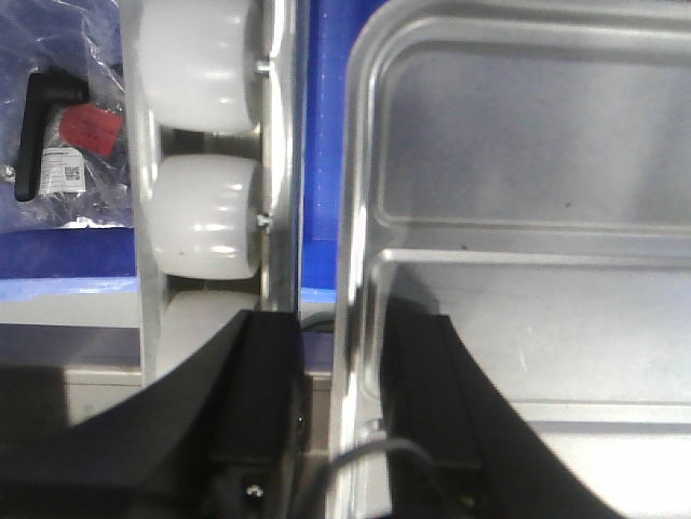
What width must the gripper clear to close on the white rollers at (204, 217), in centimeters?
It's about 2.6 centimeters across.
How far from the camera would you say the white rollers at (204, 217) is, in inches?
Its depth is about 4.9 inches.
